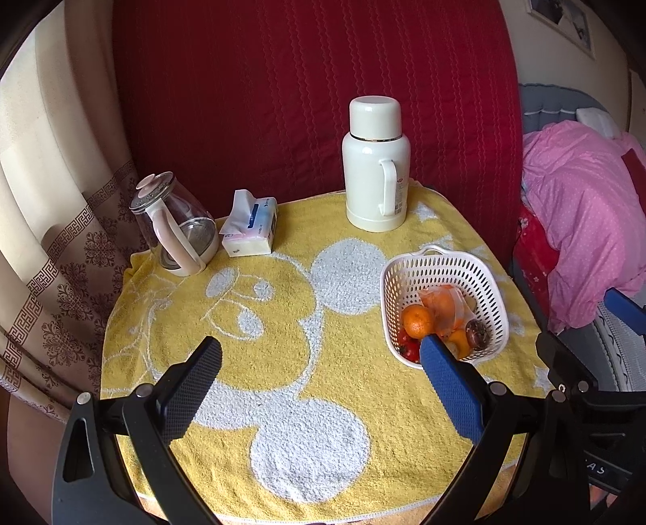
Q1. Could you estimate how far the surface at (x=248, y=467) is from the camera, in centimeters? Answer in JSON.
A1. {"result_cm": 23}

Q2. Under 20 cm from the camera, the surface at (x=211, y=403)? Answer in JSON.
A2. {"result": false}

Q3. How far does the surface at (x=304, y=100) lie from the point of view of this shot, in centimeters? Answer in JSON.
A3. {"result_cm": 74}

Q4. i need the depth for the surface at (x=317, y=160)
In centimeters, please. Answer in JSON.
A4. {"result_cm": 86}

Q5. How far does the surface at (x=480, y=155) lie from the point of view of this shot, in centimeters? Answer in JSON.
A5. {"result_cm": 82}

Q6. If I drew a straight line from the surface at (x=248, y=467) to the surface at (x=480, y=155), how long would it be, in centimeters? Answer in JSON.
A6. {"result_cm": 121}

